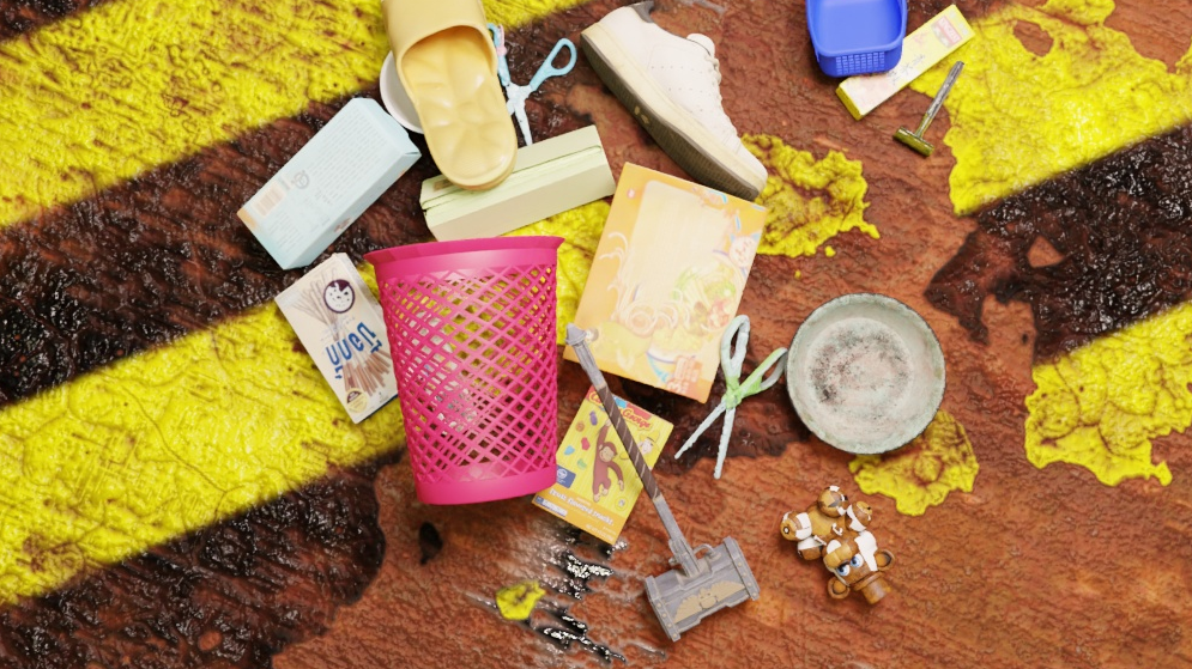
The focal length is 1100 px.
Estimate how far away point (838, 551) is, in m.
1.025
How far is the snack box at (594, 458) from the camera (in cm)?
107.4
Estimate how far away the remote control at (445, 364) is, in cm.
109.1
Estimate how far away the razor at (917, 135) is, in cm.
112.8
